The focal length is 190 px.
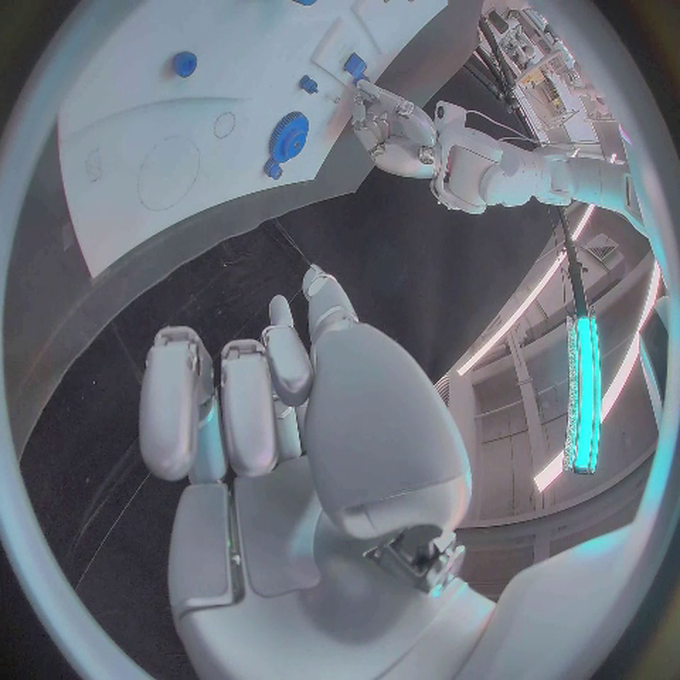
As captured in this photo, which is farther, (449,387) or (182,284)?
(449,387)

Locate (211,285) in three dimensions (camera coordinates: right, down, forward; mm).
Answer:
(-504, -179, 686)

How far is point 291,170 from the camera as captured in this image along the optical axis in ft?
0.90

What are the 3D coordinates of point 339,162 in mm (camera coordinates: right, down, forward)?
(14, -341, 383)

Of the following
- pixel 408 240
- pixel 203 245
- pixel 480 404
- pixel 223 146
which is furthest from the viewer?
pixel 480 404

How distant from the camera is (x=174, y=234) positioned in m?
0.17

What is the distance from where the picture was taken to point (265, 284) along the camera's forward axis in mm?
826

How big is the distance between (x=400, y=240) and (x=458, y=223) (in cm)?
28.6

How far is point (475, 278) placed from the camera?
31.45 inches

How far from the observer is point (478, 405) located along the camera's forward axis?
2.30 m

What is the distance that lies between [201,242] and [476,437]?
10.053 feet

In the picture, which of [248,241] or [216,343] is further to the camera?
[248,241]

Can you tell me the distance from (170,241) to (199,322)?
55.9 cm

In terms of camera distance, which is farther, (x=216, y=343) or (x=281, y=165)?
(x=216, y=343)

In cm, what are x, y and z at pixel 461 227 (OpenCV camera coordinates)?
(58.3, -41.0, 70.0)

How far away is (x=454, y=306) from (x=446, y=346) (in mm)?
224

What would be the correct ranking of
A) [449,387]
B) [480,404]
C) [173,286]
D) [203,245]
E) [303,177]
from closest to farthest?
[203,245], [303,177], [173,286], [449,387], [480,404]

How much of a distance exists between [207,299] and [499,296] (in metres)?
1.42

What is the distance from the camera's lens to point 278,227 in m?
0.93

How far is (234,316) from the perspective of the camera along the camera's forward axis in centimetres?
70.8

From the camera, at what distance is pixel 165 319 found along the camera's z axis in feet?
1.81

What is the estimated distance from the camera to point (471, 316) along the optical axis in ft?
2.98

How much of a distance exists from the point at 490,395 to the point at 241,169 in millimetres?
3306
